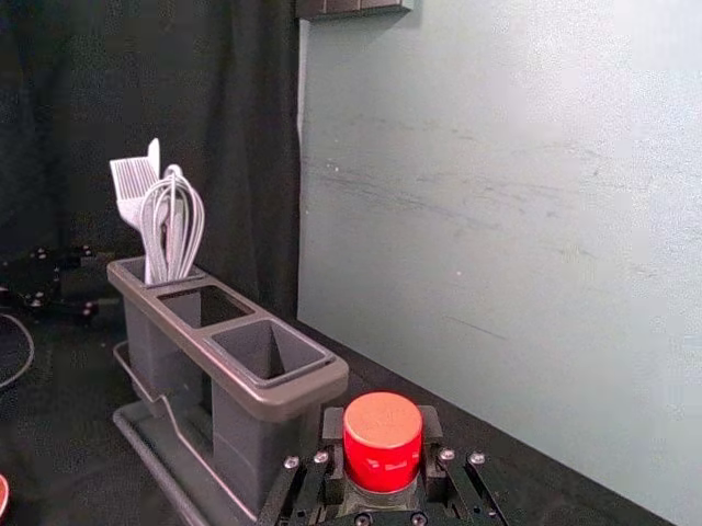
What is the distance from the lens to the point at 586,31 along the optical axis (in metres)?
0.583

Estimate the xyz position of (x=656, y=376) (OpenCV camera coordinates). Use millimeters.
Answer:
(437, 161, 611)

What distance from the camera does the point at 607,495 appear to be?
379 millimetres

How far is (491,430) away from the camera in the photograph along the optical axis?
45.3cm

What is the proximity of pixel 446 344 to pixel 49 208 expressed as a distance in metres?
0.784

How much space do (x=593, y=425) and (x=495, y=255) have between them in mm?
312

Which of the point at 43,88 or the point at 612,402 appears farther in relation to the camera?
the point at 43,88

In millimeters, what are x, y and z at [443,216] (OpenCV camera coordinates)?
(170, -87, 787)

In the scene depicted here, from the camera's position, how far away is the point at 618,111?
578mm

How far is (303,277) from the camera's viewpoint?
1.087 meters

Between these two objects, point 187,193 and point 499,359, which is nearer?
point 187,193

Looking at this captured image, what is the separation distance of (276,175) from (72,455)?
2.354ft

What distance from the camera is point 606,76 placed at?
0.578 meters

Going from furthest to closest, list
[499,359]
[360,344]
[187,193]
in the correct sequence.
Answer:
[360,344] → [499,359] → [187,193]

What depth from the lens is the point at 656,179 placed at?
1.852 feet

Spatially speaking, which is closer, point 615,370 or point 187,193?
point 187,193

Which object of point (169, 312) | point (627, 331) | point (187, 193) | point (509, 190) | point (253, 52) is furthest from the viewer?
point (253, 52)

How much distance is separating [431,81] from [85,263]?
0.604 m

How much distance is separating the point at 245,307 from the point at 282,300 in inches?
30.84

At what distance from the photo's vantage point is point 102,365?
0.487 metres

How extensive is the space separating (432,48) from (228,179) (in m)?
0.506

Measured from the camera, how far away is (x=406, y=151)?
0.812 m

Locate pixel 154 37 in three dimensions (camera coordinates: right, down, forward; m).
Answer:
(-0.363, -0.419, 0.792)
